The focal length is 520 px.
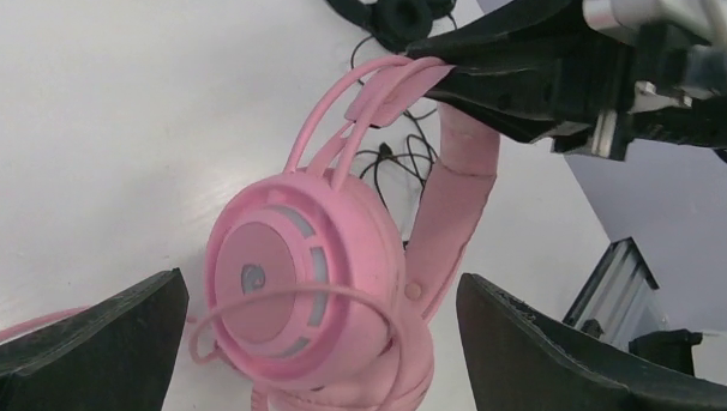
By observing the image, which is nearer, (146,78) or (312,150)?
(146,78)

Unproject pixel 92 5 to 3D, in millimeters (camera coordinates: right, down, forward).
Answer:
(-201, -148, 378)

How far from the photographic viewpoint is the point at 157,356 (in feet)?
0.403

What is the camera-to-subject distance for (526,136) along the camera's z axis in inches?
11.07

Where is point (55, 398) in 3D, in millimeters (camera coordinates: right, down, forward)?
(-49, 31, 79)

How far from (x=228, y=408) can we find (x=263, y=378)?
14.2 cm

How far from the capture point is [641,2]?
14.0cm

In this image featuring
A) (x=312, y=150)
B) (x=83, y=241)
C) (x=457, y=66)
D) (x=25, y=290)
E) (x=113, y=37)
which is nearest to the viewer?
(x=457, y=66)

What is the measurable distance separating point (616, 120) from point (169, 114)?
1.016 feet

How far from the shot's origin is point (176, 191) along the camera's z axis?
373 millimetres

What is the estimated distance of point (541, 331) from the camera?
99 millimetres

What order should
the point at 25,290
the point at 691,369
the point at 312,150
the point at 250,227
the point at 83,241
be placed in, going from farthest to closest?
the point at 691,369
the point at 312,150
the point at 83,241
the point at 25,290
the point at 250,227

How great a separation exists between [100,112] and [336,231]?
0.235 metres

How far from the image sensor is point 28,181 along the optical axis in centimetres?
31.2

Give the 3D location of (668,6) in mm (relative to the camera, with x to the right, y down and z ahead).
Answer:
(77, -50, 136)

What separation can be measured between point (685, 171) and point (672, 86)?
0.681 m

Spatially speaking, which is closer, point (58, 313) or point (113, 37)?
point (58, 313)

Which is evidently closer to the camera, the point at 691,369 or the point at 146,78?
the point at 146,78

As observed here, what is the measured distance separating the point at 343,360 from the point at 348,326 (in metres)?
0.017

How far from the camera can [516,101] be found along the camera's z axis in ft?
0.757

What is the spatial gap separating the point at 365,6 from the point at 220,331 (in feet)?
1.371

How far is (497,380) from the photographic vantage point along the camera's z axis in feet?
0.360

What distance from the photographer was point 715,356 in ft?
1.609
